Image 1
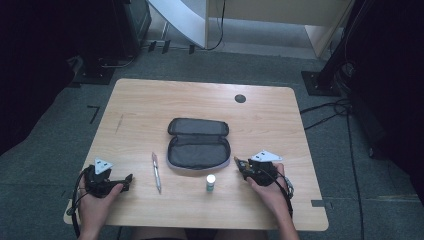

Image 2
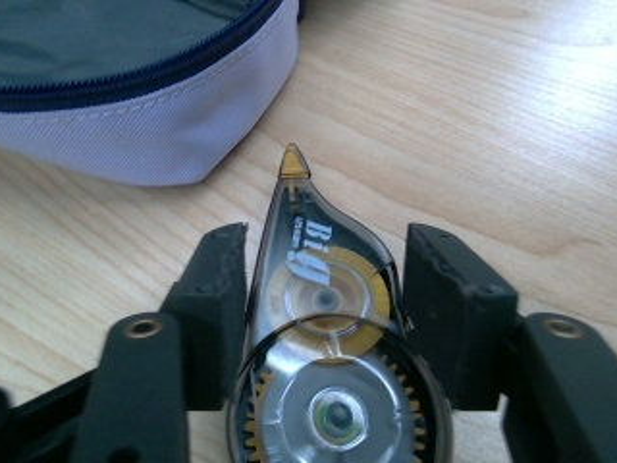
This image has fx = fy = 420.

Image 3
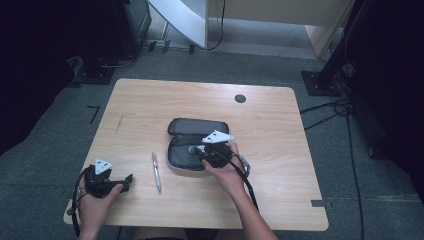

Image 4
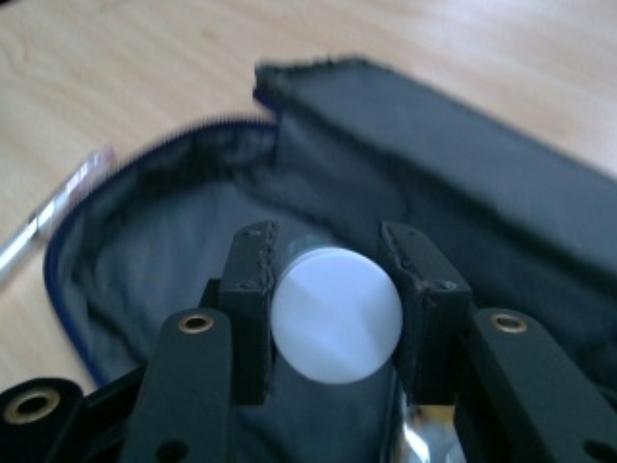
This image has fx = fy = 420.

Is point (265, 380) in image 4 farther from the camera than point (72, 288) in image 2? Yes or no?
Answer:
no
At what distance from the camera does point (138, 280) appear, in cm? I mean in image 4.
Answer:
16.9 cm
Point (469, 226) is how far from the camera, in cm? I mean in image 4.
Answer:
15.2 cm
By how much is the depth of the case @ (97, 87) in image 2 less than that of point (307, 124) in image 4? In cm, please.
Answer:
8.4 cm
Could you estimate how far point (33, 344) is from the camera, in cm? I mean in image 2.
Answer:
11.3 cm
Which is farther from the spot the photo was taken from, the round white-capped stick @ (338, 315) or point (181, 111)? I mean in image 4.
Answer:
point (181, 111)
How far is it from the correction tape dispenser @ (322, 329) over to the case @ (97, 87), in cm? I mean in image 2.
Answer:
7.9 cm
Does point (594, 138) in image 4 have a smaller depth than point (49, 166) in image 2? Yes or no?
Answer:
no
